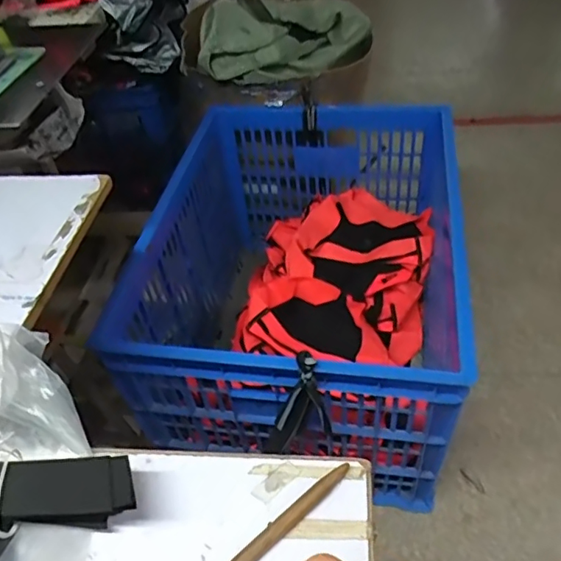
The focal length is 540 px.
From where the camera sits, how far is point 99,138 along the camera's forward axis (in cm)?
162.9

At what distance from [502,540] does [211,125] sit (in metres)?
1.147

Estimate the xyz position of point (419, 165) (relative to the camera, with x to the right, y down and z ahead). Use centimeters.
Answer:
(35.8, -29.8, 139.5)

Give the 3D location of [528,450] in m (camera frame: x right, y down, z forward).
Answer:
(0.550, 0.377, 1.200)

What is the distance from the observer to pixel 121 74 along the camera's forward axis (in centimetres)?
145.6

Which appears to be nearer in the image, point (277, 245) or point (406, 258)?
point (406, 258)

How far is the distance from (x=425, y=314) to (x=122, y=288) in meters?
0.746

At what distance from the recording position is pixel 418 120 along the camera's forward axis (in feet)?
4.208

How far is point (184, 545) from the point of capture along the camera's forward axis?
39.8 centimetres

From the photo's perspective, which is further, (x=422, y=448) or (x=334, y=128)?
(x=334, y=128)

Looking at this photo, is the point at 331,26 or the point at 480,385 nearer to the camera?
the point at 480,385

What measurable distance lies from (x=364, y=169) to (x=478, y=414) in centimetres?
68.6

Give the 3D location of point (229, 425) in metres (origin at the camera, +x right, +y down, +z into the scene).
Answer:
(-0.098, 0.278, 1.039)

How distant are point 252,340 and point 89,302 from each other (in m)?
0.555

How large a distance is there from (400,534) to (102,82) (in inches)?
53.01

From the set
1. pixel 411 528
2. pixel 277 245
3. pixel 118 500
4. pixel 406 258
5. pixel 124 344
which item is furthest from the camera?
pixel 277 245

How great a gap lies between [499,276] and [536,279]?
0.336 ft

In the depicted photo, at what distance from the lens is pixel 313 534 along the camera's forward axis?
1.298 feet

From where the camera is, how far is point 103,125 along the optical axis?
1.598m

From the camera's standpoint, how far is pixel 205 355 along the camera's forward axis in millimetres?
855

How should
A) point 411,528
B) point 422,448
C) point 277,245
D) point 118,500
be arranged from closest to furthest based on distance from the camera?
1. point 118,500
2. point 422,448
3. point 411,528
4. point 277,245

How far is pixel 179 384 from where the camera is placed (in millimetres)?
971

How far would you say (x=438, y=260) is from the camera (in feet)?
4.141
